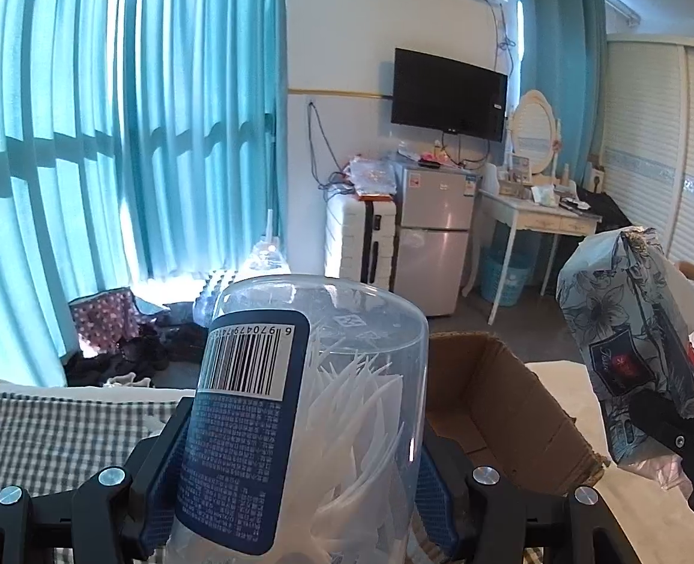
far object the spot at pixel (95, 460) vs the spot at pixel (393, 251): spot at pixel (393, 251)
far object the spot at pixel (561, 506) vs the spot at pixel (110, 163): spot at pixel (110, 163)
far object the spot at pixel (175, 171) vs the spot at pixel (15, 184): spot at pixel (175, 171)
